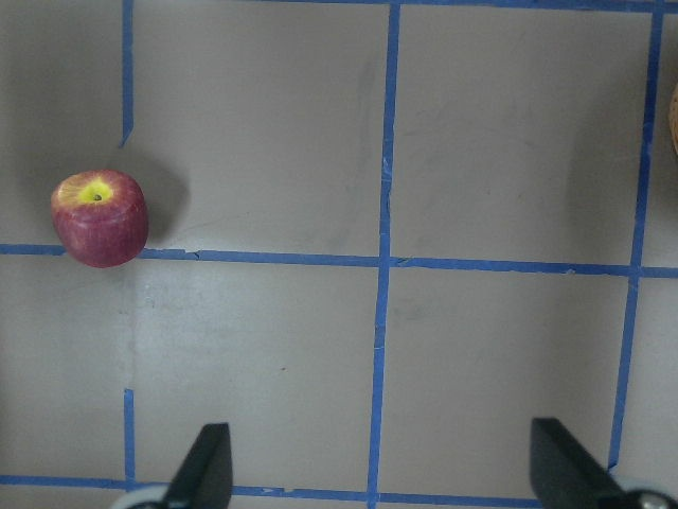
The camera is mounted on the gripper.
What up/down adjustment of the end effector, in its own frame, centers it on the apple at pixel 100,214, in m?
It's 0.063 metres up.

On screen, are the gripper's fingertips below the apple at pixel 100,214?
Yes.

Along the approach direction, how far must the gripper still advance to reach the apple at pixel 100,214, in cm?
The apple at pixel 100,214: 25.3 centimetres.

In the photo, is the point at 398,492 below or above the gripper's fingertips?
The point at 398,492 appears below the gripper's fingertips in the photo.

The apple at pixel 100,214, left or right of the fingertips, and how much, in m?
It comes to 0.211 metres to the left.

